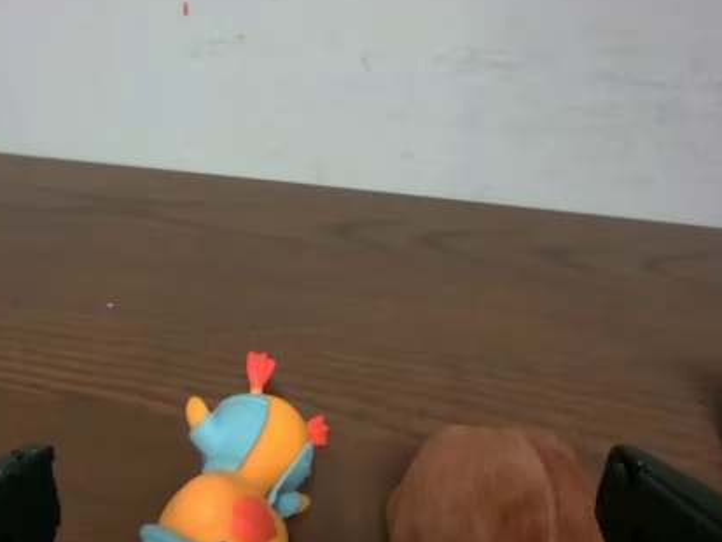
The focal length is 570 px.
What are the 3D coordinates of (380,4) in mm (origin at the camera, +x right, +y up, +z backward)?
(16, 238, -509)

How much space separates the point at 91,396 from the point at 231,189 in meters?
0.309

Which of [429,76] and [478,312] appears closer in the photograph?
[478,312]

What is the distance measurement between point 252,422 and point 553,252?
0.371 meters

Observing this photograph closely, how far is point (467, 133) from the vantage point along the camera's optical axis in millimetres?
571

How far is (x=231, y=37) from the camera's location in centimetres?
53.1

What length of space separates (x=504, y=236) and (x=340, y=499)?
13.44 inches

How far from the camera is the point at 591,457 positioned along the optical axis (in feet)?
1.074

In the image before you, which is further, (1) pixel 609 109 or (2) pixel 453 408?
(1) pixel 609 109

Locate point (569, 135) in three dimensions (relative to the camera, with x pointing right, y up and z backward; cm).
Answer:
(20.2, 13.2, -56.9)

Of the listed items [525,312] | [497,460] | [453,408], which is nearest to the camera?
[497,460]

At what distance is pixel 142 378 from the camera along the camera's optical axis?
337 millimetres

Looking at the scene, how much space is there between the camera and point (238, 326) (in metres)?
0.393

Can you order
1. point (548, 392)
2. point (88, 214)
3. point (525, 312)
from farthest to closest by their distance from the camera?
point (88, 214)
point (525, 312)
point (548, 392)

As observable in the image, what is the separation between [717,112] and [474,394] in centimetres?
39.5

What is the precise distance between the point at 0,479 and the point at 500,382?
1.089 feet

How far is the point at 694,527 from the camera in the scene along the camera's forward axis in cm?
7.4

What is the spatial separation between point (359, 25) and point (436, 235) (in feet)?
0.672

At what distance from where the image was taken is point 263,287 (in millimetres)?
437

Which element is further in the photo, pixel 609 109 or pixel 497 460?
pixel 609 109

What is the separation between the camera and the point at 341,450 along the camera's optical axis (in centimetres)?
30.9

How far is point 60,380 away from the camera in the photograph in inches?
12.88

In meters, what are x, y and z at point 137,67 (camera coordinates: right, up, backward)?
(-0.223, 0.202, -0.549)
